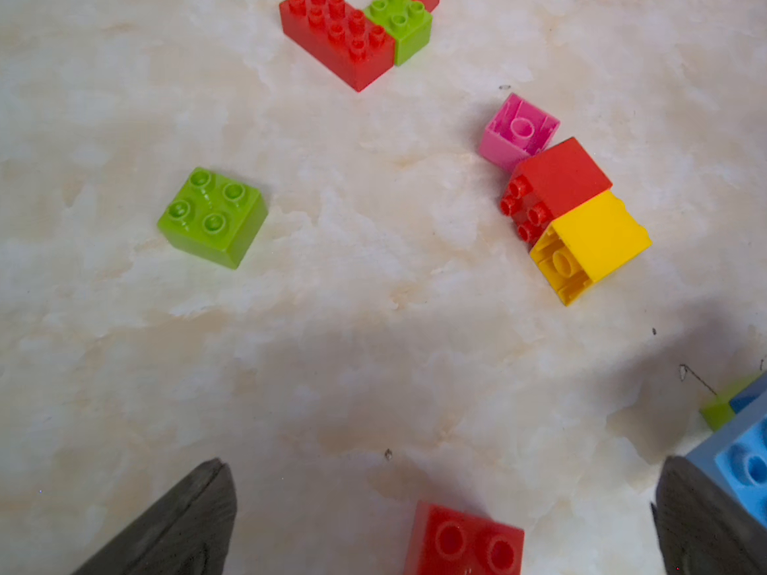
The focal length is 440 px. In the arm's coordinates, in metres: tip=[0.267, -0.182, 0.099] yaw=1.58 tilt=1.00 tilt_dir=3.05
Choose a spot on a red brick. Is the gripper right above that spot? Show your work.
Red brick: pixel (463, 573)
Where the gripper would land: (403, 496)
Error right in the picture ≈ 0.016 m
Error up in the picture ≈ -0.019 m
Picture right, in the arm's axes = (cos(yaw), sin(yaw)) = (cos(1.58), sin(1.58)) = (-0.009, 1.000)
Picture up, in the arm's axes = (-sin(yaw), cos(yaw)) = (-1.000, -0.009)
Move = error right × picture right + error up × picture up = 0.016 × (-0.009, 1.000) + (-0.019) × (-1.000, -0.009) = (0.019, 0.016) m
New position = tip + move = (0.267, -0.182) + (0.019, 0.016) = (0.286, -0.166) m
Length of the move = √(0.019² + 0.016²) = 0.025 m
Lined up (within 0.02 m)? 0.025 ≥ 0.02, so no
